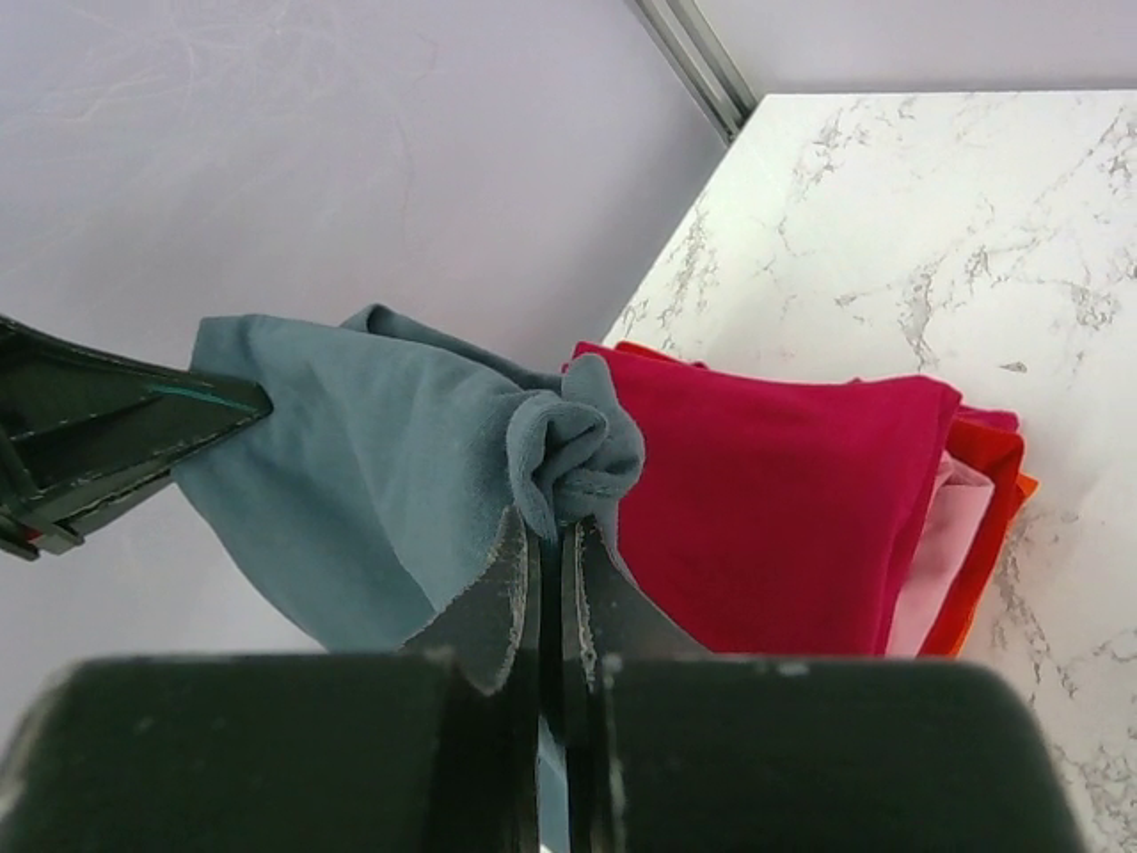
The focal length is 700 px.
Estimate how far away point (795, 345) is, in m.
0.446
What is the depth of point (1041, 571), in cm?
30.7
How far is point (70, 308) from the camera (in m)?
0.415
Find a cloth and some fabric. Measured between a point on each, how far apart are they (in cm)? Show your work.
Cloth: at (962, 498), depth ~ 27.3 cm
Fabric: at (771, 519), depth ~ 30.0 cm
Offset in the image plane ~ 6.9 cm
Depth offset = 30.0 - 27.3 = 2.7 cm
Total distance = sqrt(offset in the image plane**2 + depth offset**2) = sqrt(6.9**2 + 2.7**2) = 7.4 cm
